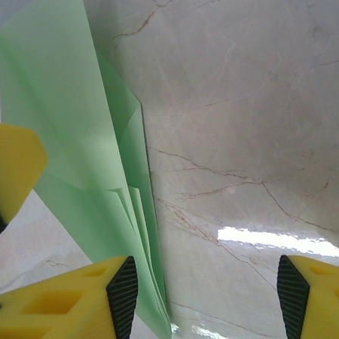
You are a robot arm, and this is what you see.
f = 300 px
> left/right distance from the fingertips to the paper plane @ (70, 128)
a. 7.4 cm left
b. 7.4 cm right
a
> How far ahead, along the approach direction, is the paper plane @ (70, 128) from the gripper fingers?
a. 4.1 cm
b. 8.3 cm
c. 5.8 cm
b
